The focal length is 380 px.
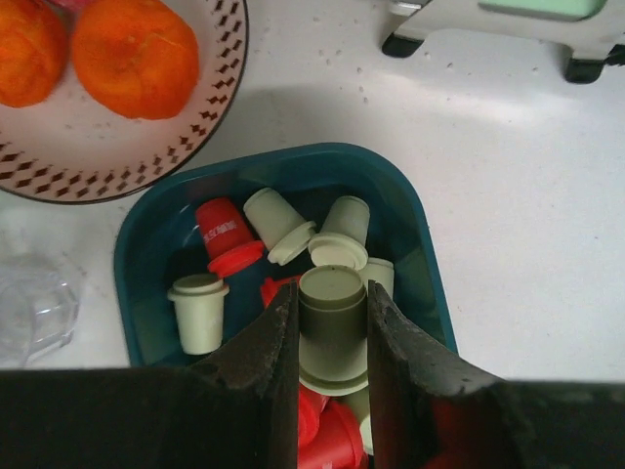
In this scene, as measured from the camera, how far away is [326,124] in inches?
10.43

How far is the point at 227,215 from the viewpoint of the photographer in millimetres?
231

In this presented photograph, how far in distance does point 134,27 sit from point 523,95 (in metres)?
0.255

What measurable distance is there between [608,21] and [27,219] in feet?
1.251

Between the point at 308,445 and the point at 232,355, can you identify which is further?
the point at 308,445

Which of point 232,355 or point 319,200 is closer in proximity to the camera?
point 232,355

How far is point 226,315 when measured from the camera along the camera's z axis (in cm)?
25.5

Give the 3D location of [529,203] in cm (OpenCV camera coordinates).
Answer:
(15.3, -2.3, 26.8)

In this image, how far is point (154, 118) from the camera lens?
0.236m

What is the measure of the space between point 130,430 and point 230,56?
0.788 feet

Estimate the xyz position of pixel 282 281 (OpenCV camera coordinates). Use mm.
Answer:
(-18, 28, 233)

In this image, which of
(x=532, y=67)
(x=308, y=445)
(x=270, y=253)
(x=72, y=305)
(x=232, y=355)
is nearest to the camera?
(x=232, y=355)

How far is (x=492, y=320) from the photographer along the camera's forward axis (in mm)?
264

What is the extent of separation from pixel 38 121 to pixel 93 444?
285 mm

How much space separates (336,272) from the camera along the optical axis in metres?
0.138

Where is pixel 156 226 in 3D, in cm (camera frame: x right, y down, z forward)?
(-8.9, -0.6, 21.6)

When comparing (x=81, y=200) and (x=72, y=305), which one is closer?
(x=81, y=200)

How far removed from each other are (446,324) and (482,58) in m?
0.193

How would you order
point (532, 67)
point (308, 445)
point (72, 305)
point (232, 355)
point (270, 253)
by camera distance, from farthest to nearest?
1. point (532, 67)
2. point (72, 305)
3. point (270, 253)
4. point (308, 445)
5. point (232, 355)

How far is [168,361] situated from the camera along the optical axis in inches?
8.70

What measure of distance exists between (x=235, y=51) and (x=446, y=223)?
177 mm

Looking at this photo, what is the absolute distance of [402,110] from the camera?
0.267 m

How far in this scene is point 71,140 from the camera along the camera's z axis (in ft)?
0.823
